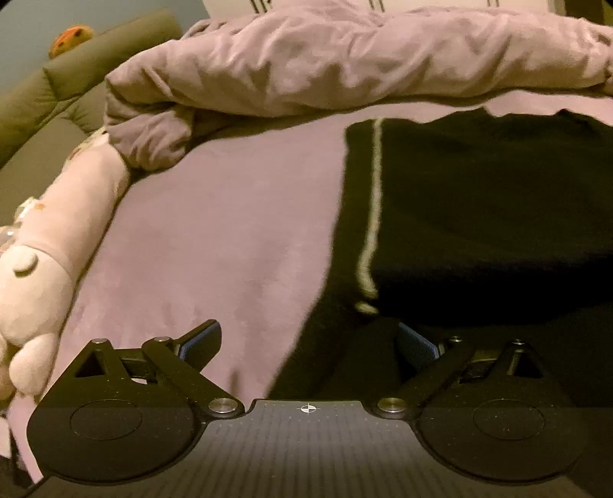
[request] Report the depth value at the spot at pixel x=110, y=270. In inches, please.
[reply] 13in
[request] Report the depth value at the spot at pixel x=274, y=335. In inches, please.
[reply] 8in
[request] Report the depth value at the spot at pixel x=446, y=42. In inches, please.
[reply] 12in
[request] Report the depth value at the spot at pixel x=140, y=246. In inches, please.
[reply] 14in
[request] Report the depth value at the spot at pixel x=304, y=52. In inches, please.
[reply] 15in
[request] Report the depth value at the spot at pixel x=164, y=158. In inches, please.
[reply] 19in
